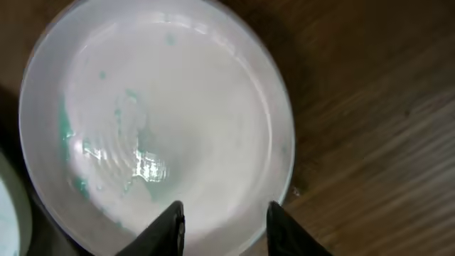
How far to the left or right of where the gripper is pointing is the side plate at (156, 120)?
I'd say 2.0 inches to the left.
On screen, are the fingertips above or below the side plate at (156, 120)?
In the image, the fingertips are below the side plate at (156, 120).
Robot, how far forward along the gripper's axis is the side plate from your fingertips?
The side plate is 3.1 inches ahead.
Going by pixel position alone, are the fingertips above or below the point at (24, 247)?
In the image, the fingertips are above the point at (24, 247).
